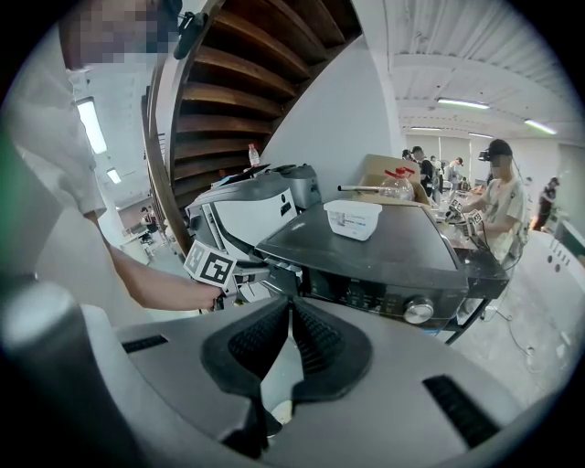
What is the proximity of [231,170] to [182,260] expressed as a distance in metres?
1.42

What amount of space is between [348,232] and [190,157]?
5.244 ft

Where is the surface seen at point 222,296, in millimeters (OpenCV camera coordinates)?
(-153, 143, 261)

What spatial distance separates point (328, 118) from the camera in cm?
123.7

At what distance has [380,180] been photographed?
1.19m

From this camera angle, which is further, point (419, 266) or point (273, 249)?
point (273, 249)

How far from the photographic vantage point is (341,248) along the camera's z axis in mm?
375

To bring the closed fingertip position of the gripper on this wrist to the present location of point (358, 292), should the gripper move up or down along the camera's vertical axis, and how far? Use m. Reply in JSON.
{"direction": "down", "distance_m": 0.087}

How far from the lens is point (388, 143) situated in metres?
1.12

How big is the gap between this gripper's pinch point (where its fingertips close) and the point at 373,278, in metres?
0.23

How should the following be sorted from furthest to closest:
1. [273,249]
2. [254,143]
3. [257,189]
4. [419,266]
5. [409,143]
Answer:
[409,143], [254,143], [257,189], [273,249], [419,266]

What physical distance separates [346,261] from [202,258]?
0.31m

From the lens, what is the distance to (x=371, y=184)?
1.14 meters

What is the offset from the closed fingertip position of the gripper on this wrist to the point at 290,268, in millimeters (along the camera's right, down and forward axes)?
(-2, 47, 251)

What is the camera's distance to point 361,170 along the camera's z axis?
4.503 feet

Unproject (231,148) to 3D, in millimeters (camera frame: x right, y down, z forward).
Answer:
(-736, -977, 1418)

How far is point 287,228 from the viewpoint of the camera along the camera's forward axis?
22.19 inches

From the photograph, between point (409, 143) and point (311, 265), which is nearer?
point (311, 265)

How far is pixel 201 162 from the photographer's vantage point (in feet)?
4.37

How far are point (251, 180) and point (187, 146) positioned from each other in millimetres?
1021

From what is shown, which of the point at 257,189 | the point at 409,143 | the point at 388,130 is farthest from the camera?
the point at 409,143

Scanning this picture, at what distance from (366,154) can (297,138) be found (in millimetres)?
826

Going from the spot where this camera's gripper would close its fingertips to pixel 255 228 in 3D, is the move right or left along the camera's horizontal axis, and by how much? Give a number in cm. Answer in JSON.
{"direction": "left", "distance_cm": 18.7}

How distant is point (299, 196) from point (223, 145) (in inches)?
42.22

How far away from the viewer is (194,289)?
0.722 ft

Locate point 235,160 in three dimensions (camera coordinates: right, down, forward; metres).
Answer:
(-0.804, -0.970, 1.703)

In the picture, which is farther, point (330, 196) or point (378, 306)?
point (330, 196)
